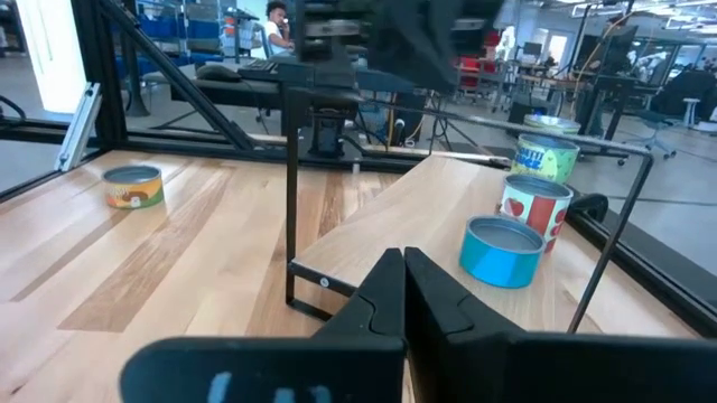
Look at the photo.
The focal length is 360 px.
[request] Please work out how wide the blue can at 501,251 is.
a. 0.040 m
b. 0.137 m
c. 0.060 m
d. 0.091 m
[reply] c.
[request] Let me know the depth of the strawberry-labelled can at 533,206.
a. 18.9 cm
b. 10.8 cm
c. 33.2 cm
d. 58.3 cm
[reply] c.
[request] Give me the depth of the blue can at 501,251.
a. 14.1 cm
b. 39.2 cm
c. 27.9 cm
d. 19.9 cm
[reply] c.
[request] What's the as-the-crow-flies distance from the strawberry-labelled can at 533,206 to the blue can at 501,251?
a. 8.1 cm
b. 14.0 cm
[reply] a.
